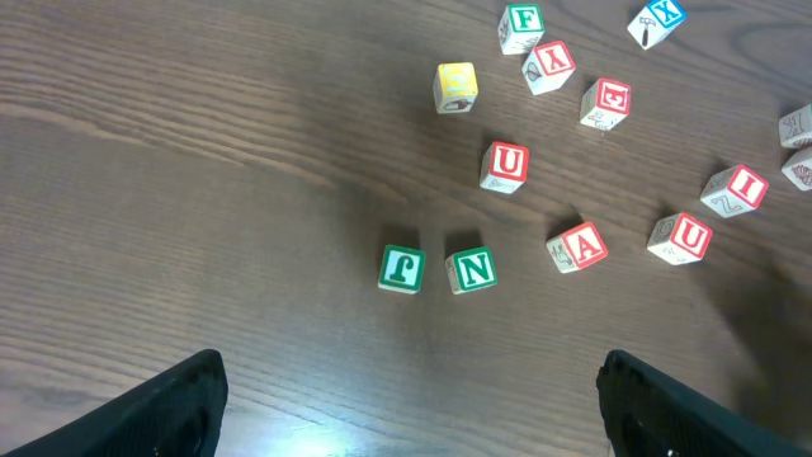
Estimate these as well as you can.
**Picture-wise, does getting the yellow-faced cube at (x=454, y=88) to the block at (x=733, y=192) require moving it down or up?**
Down.

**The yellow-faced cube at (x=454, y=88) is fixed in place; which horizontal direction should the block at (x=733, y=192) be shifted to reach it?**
Left.

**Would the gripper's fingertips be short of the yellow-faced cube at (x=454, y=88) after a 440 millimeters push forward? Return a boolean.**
False

